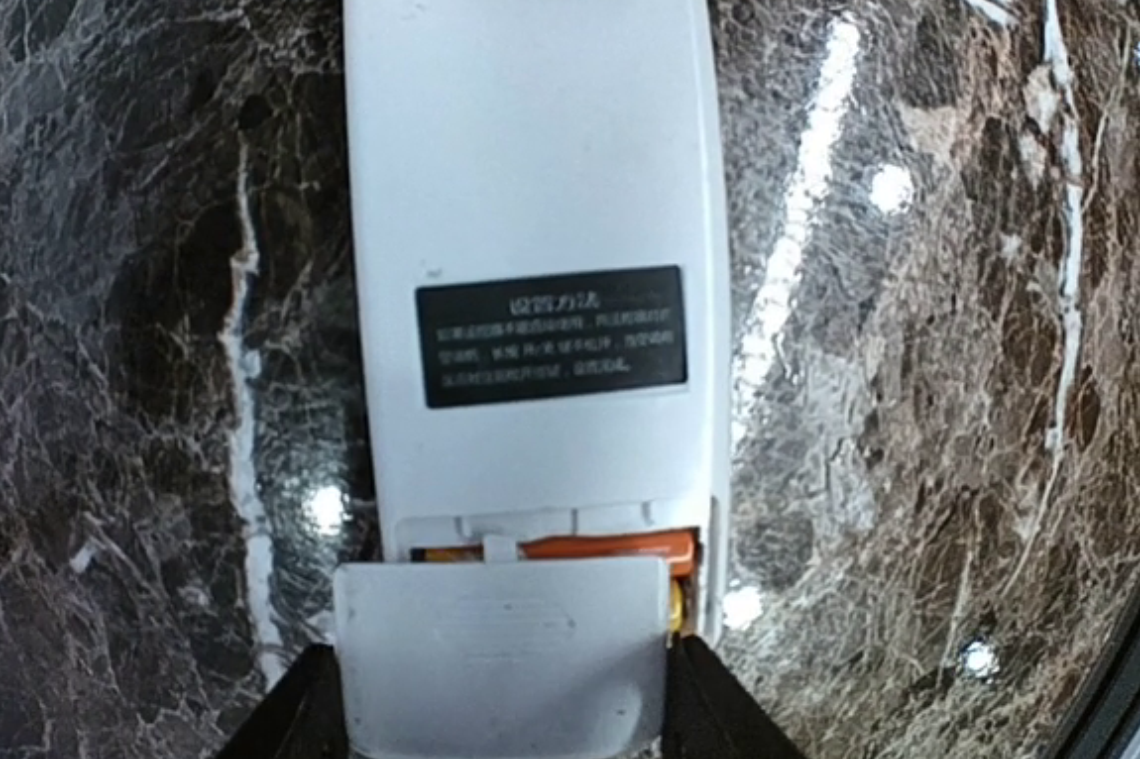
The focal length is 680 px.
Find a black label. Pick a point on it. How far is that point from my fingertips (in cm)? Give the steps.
Where the fingertips would meet: pixel (507, 673), depth ≈ 9.2 cm
Black label: pixel (562, 335), depth ≈ 9.2 cm
Ahead = object depth − fingertip depth = 9.2 − 9.2 = 0.0 cm
Right of the fingertips ≈ 0.7 cm
Down from the fingertips ≈ -5.1 cm
Straight-line distance = √(ahead² + right² + down²) = √(0.0² + 0.7² + (-5.1)²) = 5.1 cm
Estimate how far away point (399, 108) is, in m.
0.089
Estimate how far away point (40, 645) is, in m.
0.118
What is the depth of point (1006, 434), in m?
0.113
